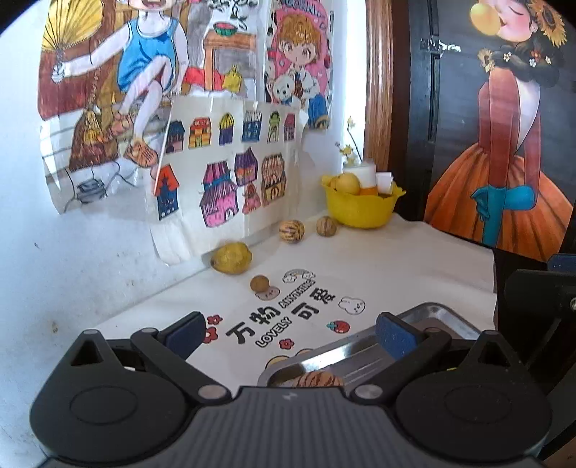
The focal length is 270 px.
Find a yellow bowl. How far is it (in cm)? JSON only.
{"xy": [364, 212], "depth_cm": 59.4}
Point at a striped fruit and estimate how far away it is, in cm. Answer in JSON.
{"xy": [291, 229], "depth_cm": 55.1}
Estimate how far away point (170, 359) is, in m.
0.074
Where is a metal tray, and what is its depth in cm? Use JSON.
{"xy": [355, 358], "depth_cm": 30.3}
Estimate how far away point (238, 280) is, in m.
0.447
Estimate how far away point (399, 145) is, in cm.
73.6
